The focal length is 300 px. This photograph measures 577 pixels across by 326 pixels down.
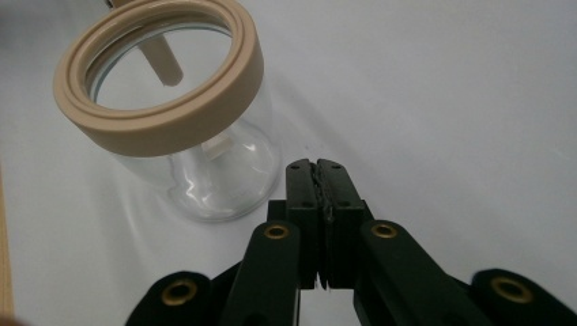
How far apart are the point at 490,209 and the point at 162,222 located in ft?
0.62

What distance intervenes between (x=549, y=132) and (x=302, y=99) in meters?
0.16

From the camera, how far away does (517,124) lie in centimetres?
18.9

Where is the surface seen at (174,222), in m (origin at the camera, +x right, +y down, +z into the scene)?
(-0.068, 0.036, 0.177)

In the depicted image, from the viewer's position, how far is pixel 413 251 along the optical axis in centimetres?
6.0

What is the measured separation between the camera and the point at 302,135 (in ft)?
0.65

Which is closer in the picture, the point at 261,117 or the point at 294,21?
the point at 261,117

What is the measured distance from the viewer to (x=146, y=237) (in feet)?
0.57

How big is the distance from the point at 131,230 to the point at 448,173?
0.19 meters

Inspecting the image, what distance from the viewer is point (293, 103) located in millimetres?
214

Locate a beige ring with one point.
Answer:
[163,82]

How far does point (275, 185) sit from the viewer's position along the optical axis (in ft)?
0.60

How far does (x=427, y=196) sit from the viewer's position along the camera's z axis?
17.0 cm

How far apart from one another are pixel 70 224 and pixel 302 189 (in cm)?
17.3

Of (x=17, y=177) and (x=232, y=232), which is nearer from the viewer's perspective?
(x=232, y=232)

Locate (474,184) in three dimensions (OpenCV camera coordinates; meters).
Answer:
(0.109, 0.013, 0.172)

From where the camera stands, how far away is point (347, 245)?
7.4 cm

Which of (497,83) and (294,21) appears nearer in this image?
(497,83)
